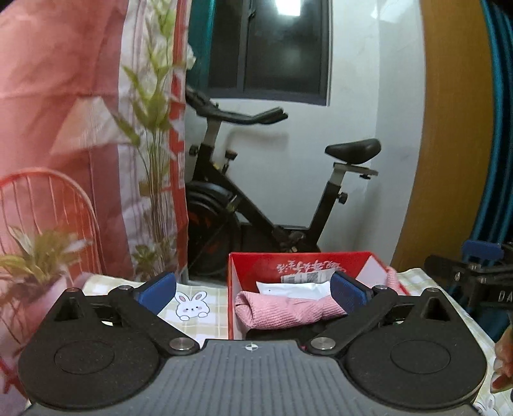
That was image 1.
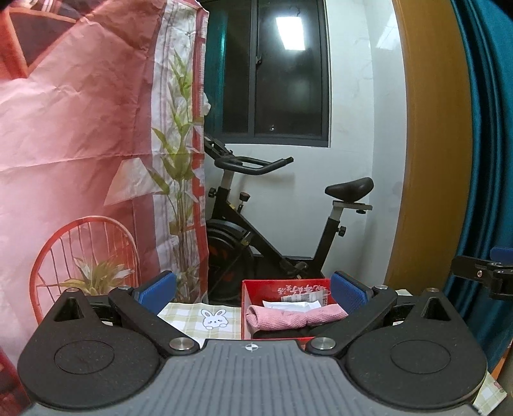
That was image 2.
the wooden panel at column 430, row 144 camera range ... 67.4 cm
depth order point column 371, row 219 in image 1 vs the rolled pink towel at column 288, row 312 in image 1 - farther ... Point column 371, row 219 in image 1
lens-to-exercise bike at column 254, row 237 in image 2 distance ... 128.3 cm
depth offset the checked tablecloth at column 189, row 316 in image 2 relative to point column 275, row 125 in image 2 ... -88.3 cm
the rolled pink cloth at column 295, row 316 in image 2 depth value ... 49.4 cm
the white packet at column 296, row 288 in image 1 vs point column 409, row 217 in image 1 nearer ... The white packet at column 296, row 288 in image 1
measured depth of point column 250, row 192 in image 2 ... 151.8 cm
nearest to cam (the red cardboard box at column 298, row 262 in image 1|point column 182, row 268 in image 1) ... The red cardboard box at column 298, row 262 in image 1
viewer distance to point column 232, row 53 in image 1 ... 124.7 cm
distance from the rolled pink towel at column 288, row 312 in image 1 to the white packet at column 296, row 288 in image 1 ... 12.9 cm
